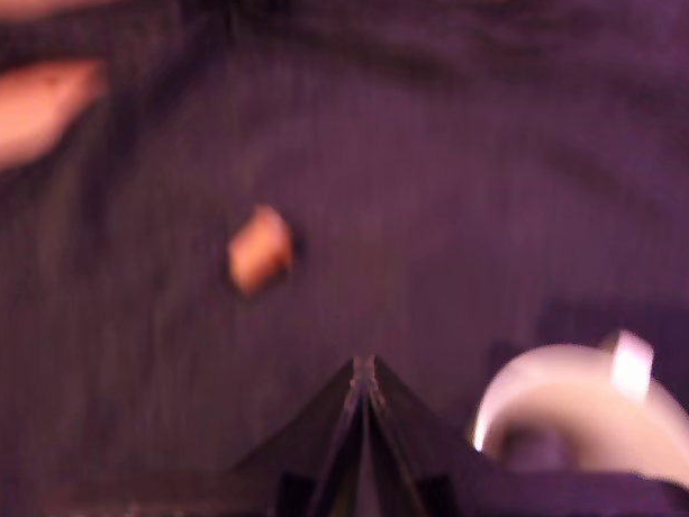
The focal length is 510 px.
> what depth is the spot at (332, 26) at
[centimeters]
~39.5 centimeters.
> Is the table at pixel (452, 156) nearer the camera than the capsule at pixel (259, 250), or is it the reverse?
The capsule.
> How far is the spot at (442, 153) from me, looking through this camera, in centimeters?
~35.2 centimeters.
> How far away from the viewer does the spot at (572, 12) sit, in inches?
~14.9 inches.
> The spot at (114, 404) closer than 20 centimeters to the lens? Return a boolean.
False
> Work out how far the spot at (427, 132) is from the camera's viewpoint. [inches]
~14.2 inches.
